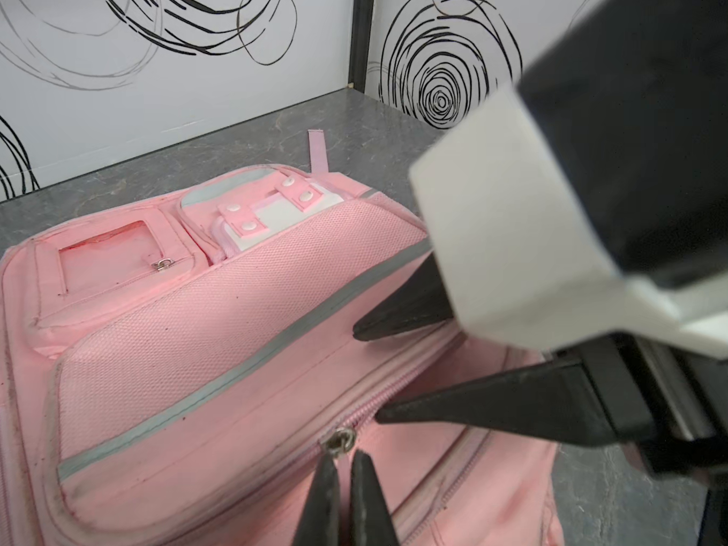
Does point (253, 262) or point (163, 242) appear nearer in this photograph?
point (253, 262)

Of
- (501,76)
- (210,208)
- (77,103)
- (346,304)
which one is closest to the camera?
(346,304)

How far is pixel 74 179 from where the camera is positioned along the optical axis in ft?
1.564

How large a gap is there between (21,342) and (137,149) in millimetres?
436

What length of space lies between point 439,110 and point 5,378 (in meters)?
0.733

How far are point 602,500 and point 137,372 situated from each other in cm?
33.0

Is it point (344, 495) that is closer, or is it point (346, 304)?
point (344, 495)

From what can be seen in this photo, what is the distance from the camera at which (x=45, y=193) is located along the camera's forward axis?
43.9cm

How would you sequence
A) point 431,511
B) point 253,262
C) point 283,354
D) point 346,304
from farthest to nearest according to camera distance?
point 253,262
point 346,304
point 283,354
point 431,511

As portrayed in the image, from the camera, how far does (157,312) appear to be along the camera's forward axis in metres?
0.209

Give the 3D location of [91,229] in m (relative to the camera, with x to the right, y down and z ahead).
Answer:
(-0.234, -0.035, 0.294)

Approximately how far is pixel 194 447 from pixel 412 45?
0.757m

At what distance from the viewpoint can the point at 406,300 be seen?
14.0 cm

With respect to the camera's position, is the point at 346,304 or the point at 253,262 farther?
the point at 253,262

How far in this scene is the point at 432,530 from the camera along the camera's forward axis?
0.488 ft

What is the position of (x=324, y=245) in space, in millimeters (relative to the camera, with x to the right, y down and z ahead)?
(-29, -18, 254)

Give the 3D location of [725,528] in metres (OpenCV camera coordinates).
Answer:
(0.258, 0.170, 0.274)

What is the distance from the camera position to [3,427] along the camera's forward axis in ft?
0.552

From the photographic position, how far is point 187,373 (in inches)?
7.11

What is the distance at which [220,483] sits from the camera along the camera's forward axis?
12.9cm

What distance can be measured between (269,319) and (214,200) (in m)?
0.166

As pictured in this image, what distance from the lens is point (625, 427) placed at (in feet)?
0.316

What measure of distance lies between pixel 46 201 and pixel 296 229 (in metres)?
0.391
